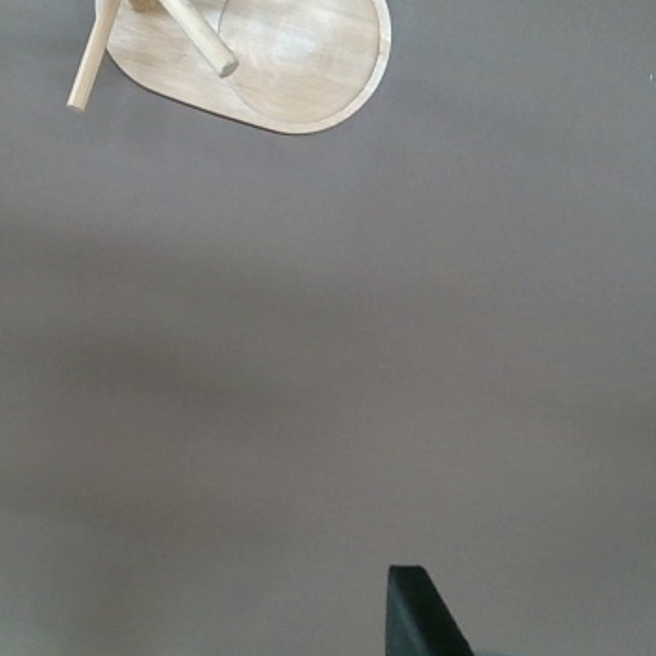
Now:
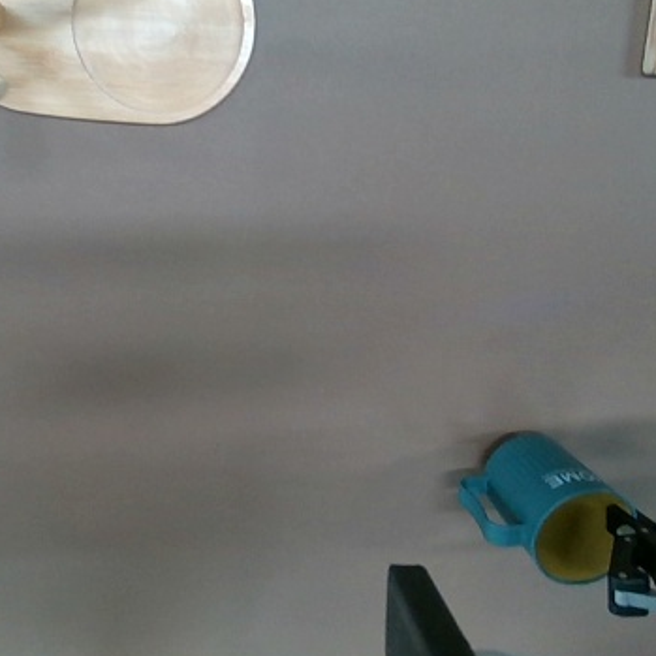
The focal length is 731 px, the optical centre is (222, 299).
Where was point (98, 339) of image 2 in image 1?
[166, 321]
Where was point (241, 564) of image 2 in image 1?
[246, 567]
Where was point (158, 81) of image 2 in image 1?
[286, 92]
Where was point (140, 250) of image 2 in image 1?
[227, 246]
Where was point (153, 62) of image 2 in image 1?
[285, 73]
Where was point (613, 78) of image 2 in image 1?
out of view
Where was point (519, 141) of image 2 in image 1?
[601, 223]
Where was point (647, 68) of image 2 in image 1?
out of view
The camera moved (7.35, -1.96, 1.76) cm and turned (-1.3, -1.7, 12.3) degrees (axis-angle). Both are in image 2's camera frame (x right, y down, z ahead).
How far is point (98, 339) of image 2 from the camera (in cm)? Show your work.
Same point in image 1: (166, 321)
Lens distortion: small
Corrected for the turn = (166, 321) rotated by (1.3, 1.7, -12.3) degrees = (192, 314)
Disparity in x = 192 - 98 = 94 px
Pixels from centre = 192 - 222 = -30 px
Depth = (focal length × move right - pixels from centre × move ahead) / disparity = (731 × 7.35 - (-30) × 1.76) / 94 = (5372.85 - (-52.8)) / 94 = 5425.65 / 94 = 57.7 cm
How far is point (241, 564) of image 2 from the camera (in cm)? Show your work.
Same point in image 1: (246, 567)
Lens distortion: small
Corrected for the turn = (246, 567) rotated by (1.3, 1.7, -12.3) degrees = (322, 536)
Disparity in x = 322 - 241 = 81 px
Pixels from centre = 322 - 222 = 100 px
Depth = (focal length × move right - pixels from centre × move ahead) / disparity = (731 × 7.35 - 100 × 1.76) / 81 = (5372.85 - 176) / 81 = 5196.85 / 81 = 64.2 cm
